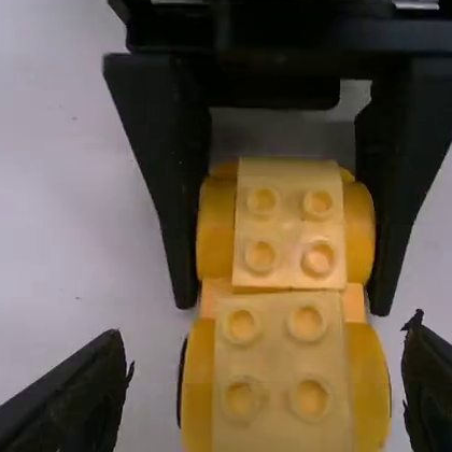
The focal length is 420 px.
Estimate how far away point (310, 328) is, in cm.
10.8
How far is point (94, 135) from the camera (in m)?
0.174
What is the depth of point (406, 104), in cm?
10.9
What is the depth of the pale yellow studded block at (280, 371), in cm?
10.3
